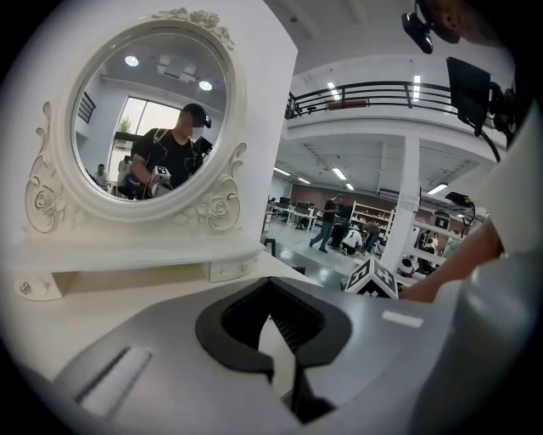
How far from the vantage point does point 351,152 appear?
106.81 inches

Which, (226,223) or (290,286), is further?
(226,223)

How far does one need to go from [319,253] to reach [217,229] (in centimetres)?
331.9

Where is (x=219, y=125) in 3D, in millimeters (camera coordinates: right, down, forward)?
(-157, -290, 351)

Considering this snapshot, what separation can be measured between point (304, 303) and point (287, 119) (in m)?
3.56

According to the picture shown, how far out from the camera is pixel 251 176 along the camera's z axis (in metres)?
0.47

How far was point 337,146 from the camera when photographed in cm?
265.6

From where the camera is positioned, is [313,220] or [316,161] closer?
[316,161]

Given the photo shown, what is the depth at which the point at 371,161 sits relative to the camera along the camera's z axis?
2.71 m

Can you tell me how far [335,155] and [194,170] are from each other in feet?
12.98

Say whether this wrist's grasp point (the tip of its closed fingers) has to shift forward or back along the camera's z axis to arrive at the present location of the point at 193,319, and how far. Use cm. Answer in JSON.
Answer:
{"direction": "back", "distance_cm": 6.2}

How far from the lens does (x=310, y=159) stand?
3741 mm

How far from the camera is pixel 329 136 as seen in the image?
6.930ft

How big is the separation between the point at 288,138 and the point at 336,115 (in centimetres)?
119.1

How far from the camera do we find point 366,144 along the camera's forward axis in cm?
203.4

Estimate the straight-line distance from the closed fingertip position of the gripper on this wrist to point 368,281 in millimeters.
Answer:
138

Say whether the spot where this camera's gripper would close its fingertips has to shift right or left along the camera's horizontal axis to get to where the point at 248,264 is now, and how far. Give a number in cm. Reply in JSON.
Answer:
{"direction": "left", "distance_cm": 6.9}

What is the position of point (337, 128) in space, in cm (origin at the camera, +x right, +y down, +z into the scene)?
(126.2, -157.5, 191.5)

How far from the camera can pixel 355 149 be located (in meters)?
2.46

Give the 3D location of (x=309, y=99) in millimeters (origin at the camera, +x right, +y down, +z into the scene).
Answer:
(1008, -2821, 2434)

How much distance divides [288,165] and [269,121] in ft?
13.00

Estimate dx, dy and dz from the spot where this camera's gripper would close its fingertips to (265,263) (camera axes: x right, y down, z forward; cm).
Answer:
(-1.9, 13.5, 36.6)

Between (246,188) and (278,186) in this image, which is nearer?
(246,188)

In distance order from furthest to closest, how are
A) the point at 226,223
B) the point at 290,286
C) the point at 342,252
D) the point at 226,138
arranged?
the point at 342,252 > the point at 226,223 > the point at 226,138 > the point at 290,286

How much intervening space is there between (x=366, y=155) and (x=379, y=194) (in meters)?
2.72

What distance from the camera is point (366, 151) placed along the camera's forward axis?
2.35 meters

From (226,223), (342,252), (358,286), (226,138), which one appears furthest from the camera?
(342,252)
